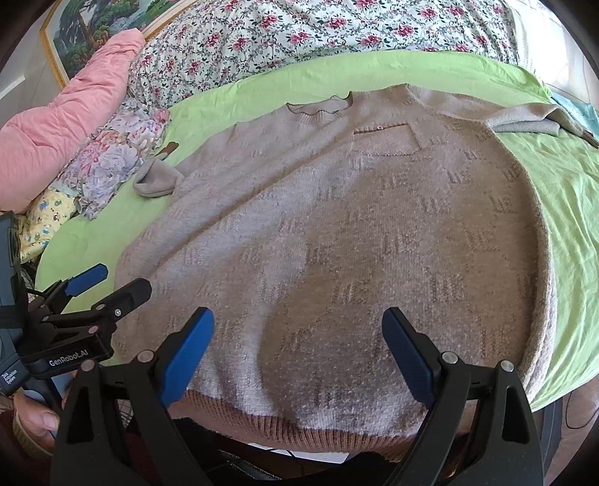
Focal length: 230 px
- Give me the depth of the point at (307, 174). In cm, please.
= 23.0
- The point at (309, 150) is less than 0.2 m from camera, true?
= No.
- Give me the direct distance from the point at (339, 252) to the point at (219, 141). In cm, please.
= 36.2
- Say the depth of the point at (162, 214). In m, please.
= 0.258
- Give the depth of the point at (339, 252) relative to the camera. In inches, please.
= 6.8
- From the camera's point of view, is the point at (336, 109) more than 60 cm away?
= No.
